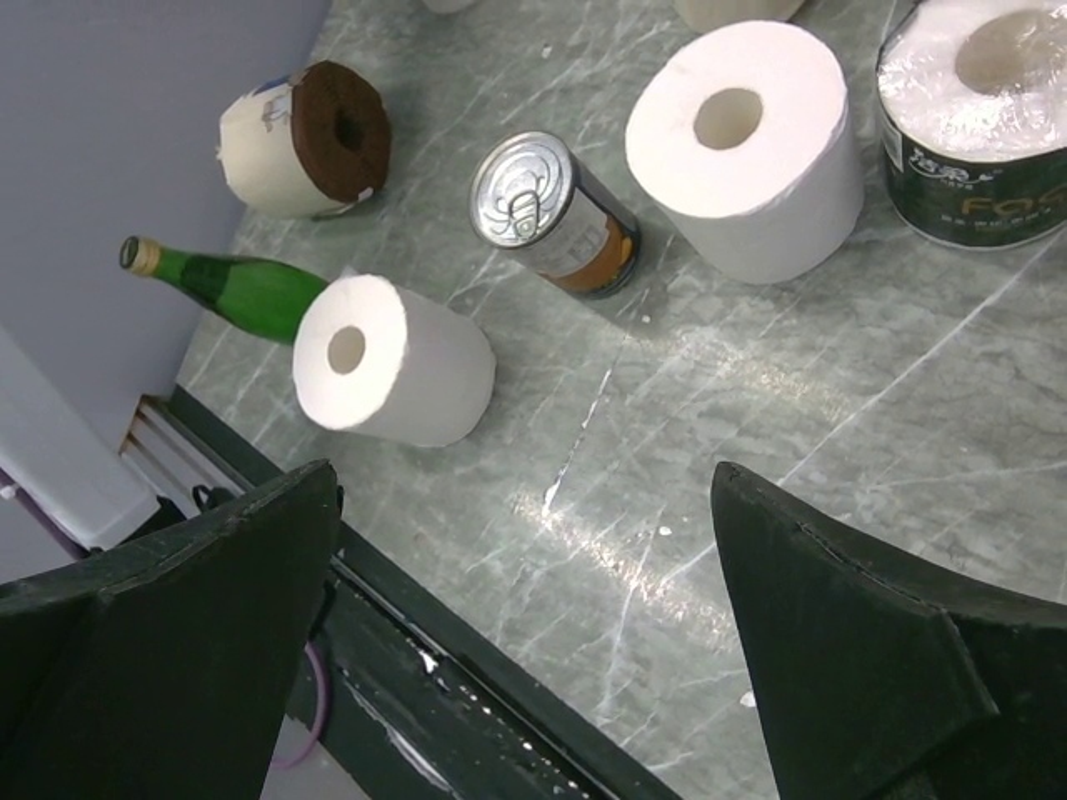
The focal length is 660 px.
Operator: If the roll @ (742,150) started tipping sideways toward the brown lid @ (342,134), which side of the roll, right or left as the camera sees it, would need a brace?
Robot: left
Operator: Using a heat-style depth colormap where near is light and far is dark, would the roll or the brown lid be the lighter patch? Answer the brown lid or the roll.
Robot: the roll
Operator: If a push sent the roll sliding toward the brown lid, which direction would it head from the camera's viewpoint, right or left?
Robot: left
